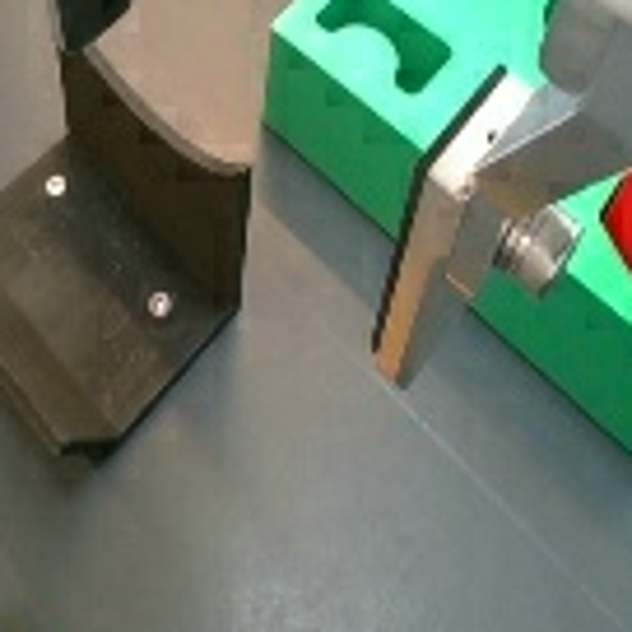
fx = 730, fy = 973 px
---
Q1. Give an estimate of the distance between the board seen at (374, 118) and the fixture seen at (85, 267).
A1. approx. 6 inches

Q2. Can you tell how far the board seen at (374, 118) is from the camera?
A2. approx. 14 inches

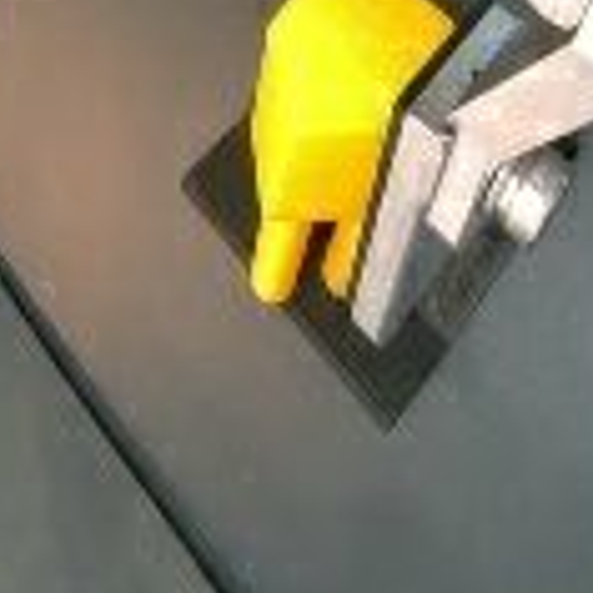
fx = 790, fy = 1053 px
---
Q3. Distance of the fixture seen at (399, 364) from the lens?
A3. approx. 13 inches

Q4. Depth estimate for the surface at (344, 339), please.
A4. approx. 13 inches

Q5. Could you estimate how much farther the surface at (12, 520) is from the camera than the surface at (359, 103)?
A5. approx. 6 inches

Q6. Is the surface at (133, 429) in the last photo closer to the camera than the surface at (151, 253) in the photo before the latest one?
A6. no

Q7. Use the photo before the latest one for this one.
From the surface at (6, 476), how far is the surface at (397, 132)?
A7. approx. 8 inches

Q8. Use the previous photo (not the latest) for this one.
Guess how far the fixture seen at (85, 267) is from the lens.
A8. approx. 13 inches

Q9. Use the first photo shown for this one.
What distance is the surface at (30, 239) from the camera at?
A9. approx. 13 inches

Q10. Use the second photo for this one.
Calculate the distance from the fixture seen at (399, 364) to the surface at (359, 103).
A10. approx. 4 inches

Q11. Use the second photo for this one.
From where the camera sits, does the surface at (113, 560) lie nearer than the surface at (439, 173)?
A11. no

